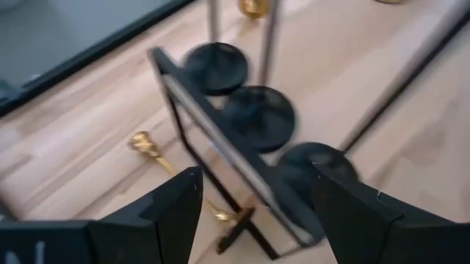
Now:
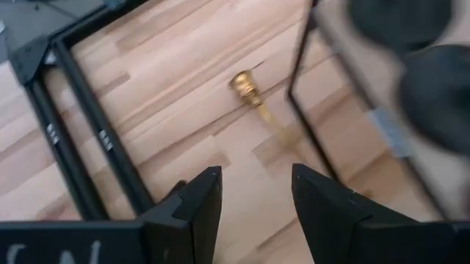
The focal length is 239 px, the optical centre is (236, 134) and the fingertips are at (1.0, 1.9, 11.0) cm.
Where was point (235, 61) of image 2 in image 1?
[136, 126]
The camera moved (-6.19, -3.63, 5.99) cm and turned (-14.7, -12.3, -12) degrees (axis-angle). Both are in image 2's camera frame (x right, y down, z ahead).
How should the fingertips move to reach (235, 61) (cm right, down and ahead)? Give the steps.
In image 1: (136, 126)
Lens distortion: small
Corrected for the turn = (136, 126) rotated by (14.7, 12.3, 12) degrees = (199, 50)
Shift in x = 199 - 235 = -36 px
Pixels from centre = 199 - 236 = -37 px
Depth = (focal length * move right - pixels from centre * move ahead) / shift = (239 * (-6.19) - (-37) * 5.99) / (-36) = (-1479.41 - (-221.63)) / (-36) = -1257.78 / (-36) = 34.9 cm
Right of the camera = (x - centre x) * depth / focal length = (235 - 236) * 34.9 / 239 = -0.1 cm
Down from the camera = (y - centre y) * depth / focal length = (61 - 134) * 34.9 / 239 = -10.7 cm
From the fingertips = (right, down, depth) - fingertips = (-0.1, -10.7, 34.9) - (1.0, 1.9, 11.0) = (-1.1, -12.6, 23.9) cm
Between the fingers? no
